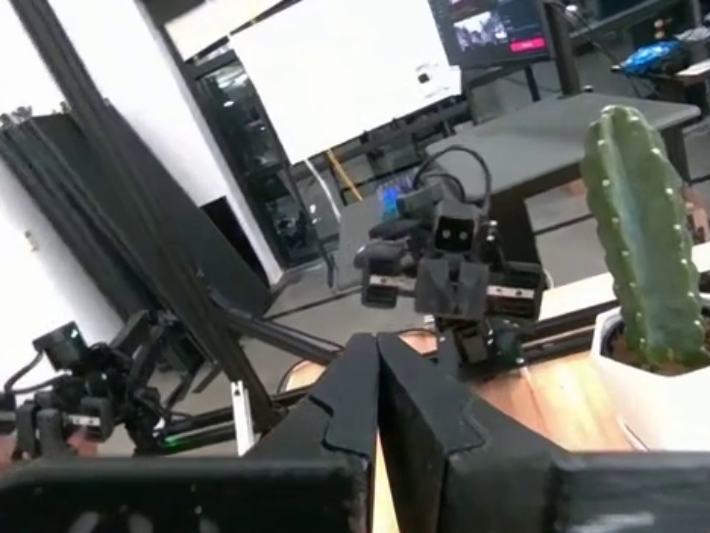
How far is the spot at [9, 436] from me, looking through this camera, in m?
0.703 meters

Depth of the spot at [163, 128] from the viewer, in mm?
3509 millimeters

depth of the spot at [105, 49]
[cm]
326.6 centimeters

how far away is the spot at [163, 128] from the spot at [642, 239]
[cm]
362.6 centimeters

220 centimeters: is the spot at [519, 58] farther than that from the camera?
No

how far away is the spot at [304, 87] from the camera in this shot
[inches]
130.2 inches

